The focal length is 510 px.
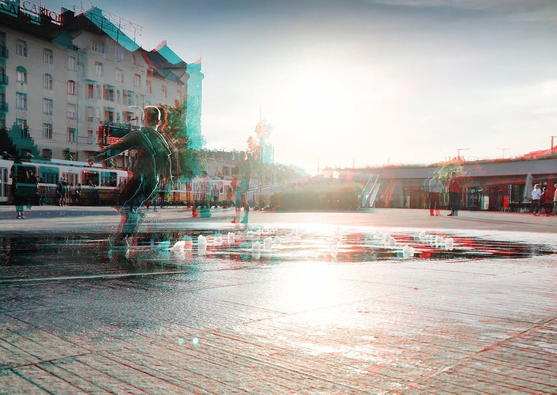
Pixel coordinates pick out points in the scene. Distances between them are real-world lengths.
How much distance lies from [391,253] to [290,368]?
504cm

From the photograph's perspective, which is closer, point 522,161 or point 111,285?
point 111,285

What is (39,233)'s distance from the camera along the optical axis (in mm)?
10266

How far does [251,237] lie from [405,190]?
51013 millimetres

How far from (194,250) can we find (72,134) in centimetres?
4681

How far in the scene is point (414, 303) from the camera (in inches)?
139

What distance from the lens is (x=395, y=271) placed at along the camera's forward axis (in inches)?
202

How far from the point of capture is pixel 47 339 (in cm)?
253

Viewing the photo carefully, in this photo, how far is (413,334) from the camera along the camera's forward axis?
2.72m

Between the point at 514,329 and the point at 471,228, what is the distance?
38.7ft

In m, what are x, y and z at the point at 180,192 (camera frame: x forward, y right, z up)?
(43.94, -8.44, 0.39)

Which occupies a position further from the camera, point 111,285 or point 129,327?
point 111,285

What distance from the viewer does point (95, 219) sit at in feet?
56.3

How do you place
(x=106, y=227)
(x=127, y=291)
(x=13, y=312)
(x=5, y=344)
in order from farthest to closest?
(x=106, y=227)
(x=127, y=291)
(x=13, y=312)
(x=5, y=344)

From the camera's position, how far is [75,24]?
49.8 meters

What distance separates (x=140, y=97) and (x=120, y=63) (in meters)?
4.74

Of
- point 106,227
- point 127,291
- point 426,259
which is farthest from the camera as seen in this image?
point 106,227

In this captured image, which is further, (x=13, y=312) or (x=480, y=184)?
(x=480, y=184)

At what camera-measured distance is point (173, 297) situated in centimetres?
367

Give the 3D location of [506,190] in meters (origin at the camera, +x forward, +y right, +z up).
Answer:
(47.38, 21.14, 0.67)

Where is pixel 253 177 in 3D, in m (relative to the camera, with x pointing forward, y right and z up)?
(70.62, -3.46, 2.74)

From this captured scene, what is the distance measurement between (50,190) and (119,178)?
5854 mm

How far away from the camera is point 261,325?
287cm
